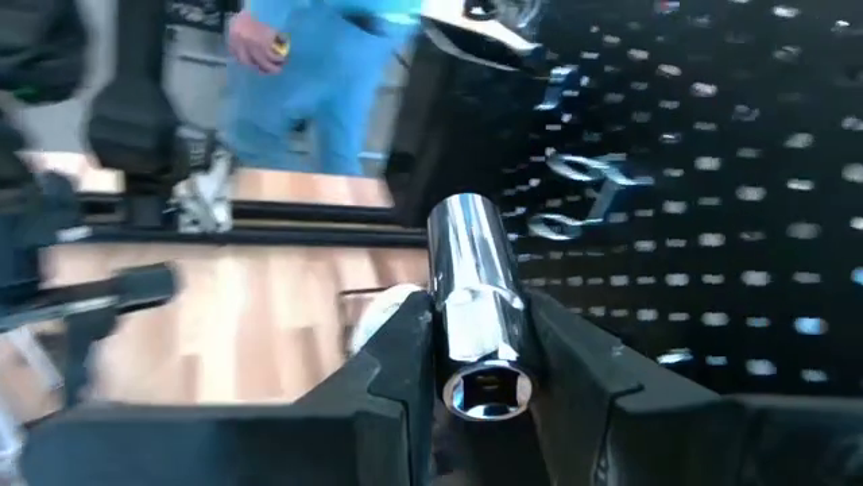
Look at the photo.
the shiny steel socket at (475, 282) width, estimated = 1.8 cm
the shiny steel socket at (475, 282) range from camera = 9.4 cm
